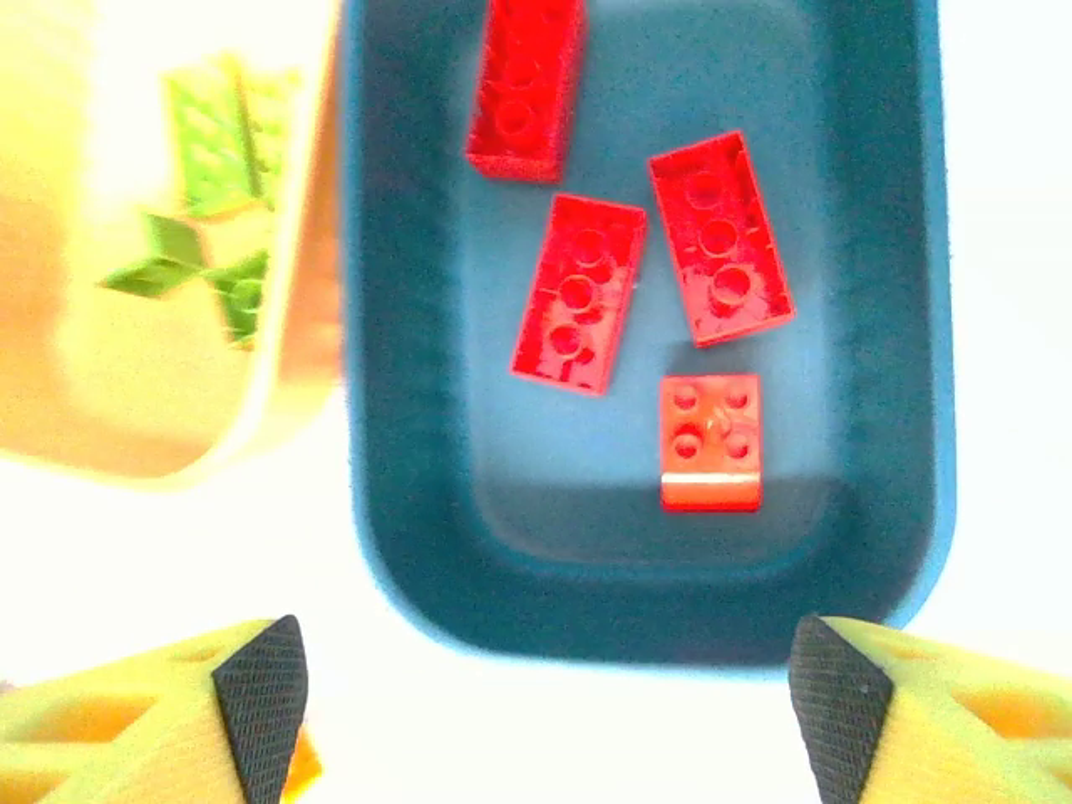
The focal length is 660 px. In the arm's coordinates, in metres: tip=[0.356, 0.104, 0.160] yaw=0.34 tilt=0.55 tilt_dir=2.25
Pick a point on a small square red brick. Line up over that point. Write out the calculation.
Small square red brick: pixel (712, 439)
Spot straight below the gripper: (629, 525)
Error right in the image ~ 0.030 m
Error up in the image ~ 0.031 m
Image right, in the arm's axes = (cos(yaw), sin(yaw)) = (cos(0.34), sin(0.34)) = (0.943, 0.333)
Image up, in the arm's axes = (-sin(yaw), cos(yaw)) = (-0.333, 0.943)
Move = error right * image right + error up * image up = 0.030 * (0.943, 0.333) + 0.031 * (-0.333, 0.943) = (0.018, 0.039) m
Target = tip + move = (0.356, 0.104) + (0.018, 0.039) = (0.374, 0.143) m
Distance to move = sqrt(0.018**2 + 0.039**2) = 0.043 m
Already lined up (within 0.02 m)? 0.043 >= 0.02, so no
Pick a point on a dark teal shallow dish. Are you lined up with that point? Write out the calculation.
Dark teal shallow dish: pixel (402, 553)
Spot straight below the gripper: (629, 525)
Error right in the image ~ -0.066 m
Error up in the image ~ -0.004 m
Image right, in the arm's axes = (cos(yaw), sin(yaw)) = (cos(0.34), sin(0.34)) = (0.943, 0.333)
Image up, in the arm's axes = (-sin(yaw), cos(yaw)) = (-0.333, 0.943)
Move = error right * image right + error up * image up = -0.066 * (0.943, 0.333) + (-0.004) * (-0.333, 0.943) = (-0.061, -0.026) m
Target = tip + move = (0.356, 0.104) + (-0.061, -0.026) = (0.295, 0.078) m
Distance to move = sqrt((-0.061)**2 + (-0.026)**2) = 0.066 m
Lined up (within 0.02 m)? 0.066 >= 0.02, so no
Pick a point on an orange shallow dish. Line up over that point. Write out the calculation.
Orange shallow dish: pixel (101, 387)
Spot straight below the gripper: (629, 525)
Error right in the image ~ -0.229 m
Error up in the image ~ 0.057 m
Image right, in the arm's axes = (cos(yaw), sin(yaw)) = (cos(0.34), sin(0.34)) = (0.943, 0.333)
Image up, in the arm's axes = (-sin(yaw), cos(yaw)) = (-0.333, 0.943)
Move = error right * image right + error up * image up = -0.229 * (0.943, 0.333) + 0.057 * (-0.333, 0.943) = (-0.235, -0.023) m
Target = tip + move = (0.356, 0.104) + (-0.235, -0.023) = (0.121, 0.081) m
Distance to move = sqrt((-0.235)**2 + (-0.023)**2) = 0.236 m
Already lined up (within 0.02 m)? 0.236 >= 0.02, so no
